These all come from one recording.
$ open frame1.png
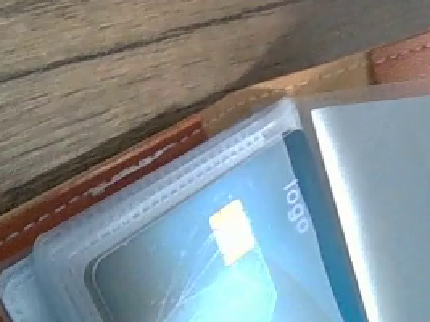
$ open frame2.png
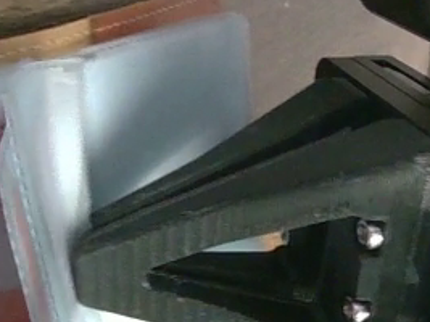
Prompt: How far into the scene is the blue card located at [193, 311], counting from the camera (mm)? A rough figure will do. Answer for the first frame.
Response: 118 mm

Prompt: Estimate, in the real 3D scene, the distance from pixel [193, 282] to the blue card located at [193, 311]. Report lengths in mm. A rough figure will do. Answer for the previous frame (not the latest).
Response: 5 mm

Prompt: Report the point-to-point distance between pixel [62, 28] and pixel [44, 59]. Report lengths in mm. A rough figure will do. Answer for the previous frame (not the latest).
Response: 6 mm

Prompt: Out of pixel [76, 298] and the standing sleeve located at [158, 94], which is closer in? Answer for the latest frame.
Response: pixel [76, 298]

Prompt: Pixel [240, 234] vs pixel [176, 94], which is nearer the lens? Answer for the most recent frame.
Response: pixel [240, 234]

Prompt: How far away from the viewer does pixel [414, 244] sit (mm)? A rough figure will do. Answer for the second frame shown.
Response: 133 mm

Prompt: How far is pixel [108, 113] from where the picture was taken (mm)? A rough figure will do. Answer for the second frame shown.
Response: 149 mm

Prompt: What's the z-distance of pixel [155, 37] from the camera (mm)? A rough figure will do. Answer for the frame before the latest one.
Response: 125 mm

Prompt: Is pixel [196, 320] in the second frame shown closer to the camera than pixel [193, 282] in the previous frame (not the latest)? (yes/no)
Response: no

